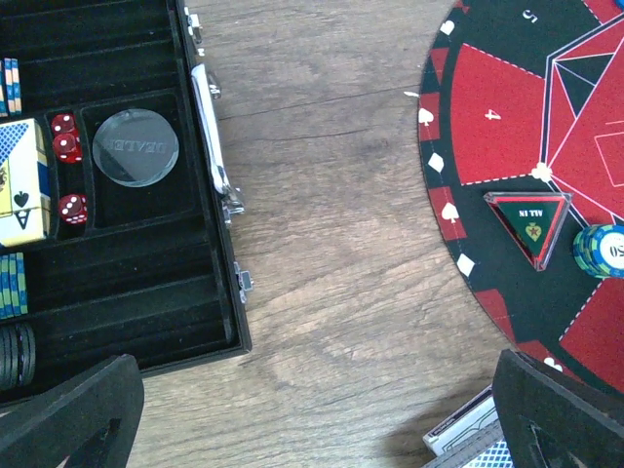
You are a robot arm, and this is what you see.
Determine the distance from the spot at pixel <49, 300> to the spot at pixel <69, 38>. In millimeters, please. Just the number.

201

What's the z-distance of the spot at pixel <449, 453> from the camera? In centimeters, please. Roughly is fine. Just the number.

23

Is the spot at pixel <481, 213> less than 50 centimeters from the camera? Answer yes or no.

yes

